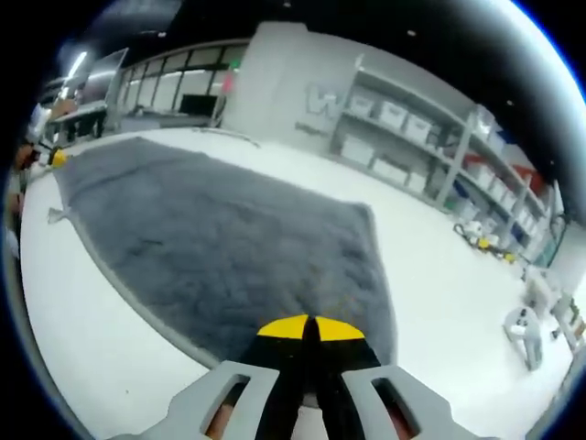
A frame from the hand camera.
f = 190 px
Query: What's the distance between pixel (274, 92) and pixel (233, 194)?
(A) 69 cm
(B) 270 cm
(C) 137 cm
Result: (B) 270 cm
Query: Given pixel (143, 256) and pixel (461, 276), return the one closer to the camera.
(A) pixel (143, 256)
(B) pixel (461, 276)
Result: (A) pixel (143, 256)
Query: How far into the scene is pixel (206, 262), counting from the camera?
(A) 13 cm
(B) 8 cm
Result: (A) 13 cm
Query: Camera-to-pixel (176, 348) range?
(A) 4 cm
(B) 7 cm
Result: (B) 7 cm
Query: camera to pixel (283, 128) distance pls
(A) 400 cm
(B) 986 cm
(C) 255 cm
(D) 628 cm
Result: (C) 255 cm
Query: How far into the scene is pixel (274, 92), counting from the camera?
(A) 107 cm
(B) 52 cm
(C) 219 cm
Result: (C) 219 cm
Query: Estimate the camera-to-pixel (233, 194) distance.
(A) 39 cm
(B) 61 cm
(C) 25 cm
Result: (C) 25 cm
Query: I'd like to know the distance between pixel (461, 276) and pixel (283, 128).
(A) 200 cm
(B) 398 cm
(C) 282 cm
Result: (C) 282 cm
